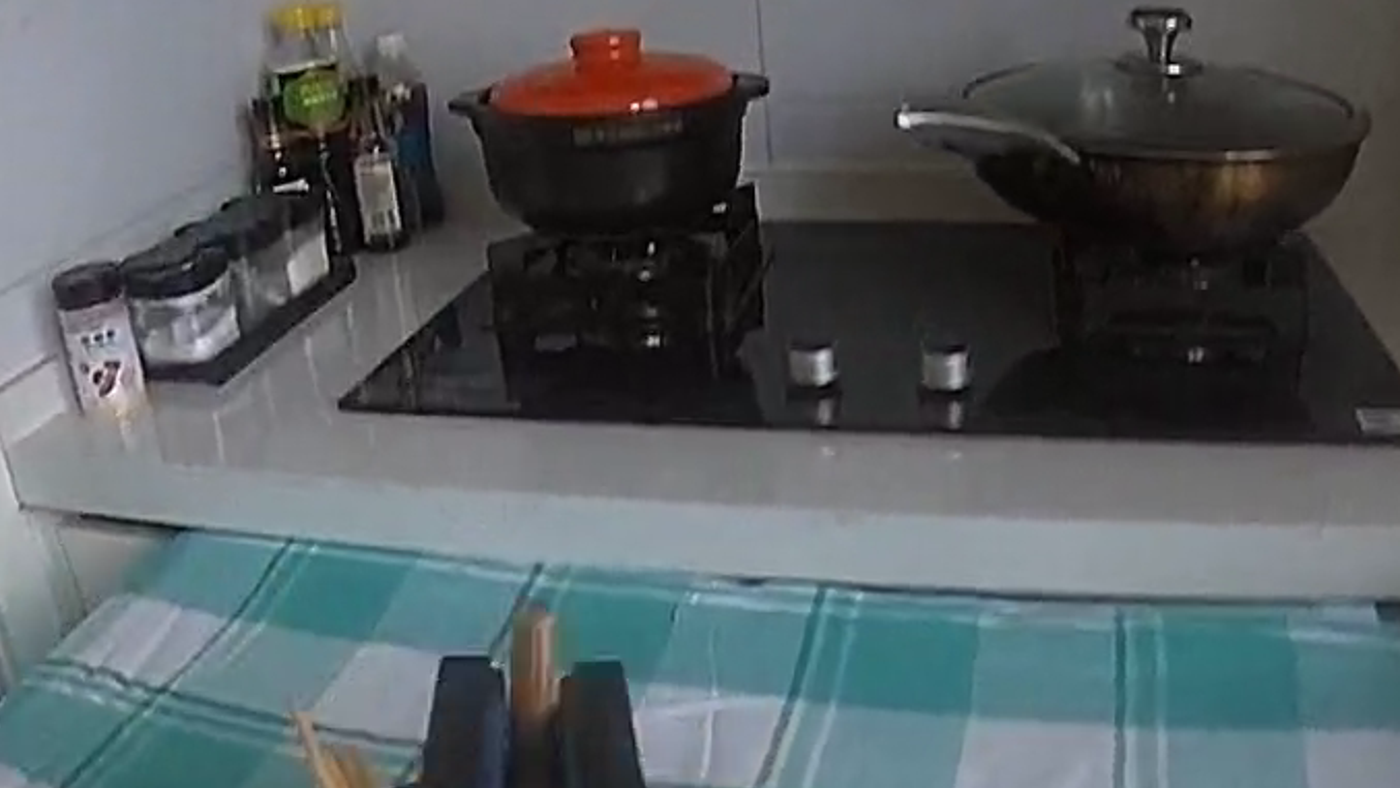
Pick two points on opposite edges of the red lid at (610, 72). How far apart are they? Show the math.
Real size ≈ 16.8 cm
Edge pixels: (506, 79), (723, 66)
Apparent size = √((723 − 506)² + (79 − 66)²) = 217 px
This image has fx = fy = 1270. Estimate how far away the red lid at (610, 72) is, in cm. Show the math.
Depth = focal length × real size / apparent size = 1270 × 16.8 / 217 = 98.3 cm
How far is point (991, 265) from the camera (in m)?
1.002
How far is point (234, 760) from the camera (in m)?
0.629
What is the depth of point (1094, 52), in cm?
106.1
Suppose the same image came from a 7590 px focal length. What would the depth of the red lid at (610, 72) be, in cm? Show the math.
Depth = focal length × real size / apparent size = 7590 × 16.8 / 217 = 587.6 cm
